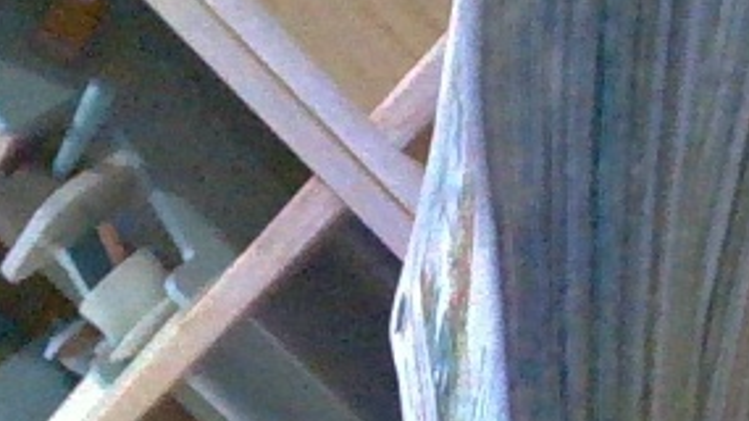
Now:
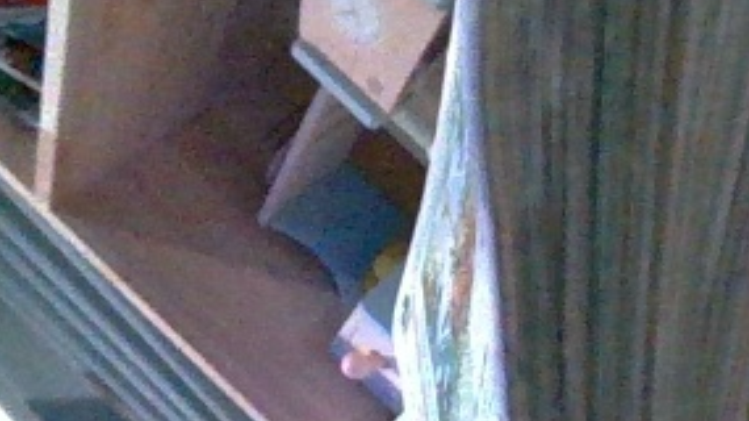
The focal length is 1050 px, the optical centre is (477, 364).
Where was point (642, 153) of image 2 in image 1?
moved
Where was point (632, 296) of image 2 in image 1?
moved
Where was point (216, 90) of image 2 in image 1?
out of view
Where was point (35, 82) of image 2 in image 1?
out of view
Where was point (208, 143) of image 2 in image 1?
out of view
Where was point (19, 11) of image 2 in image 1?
out of view
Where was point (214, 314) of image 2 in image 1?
out of view
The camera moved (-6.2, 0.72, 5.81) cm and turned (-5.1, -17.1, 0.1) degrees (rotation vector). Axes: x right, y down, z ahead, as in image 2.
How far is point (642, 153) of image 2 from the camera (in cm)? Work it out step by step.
Same point in image 1: it moved, so can't triangulate
Depth by eye ≈ 6.0 cm
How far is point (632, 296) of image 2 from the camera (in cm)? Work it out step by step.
Same point in image 1: it moved, so can't triangulate
Depth by eye ≈ 6.2 cm
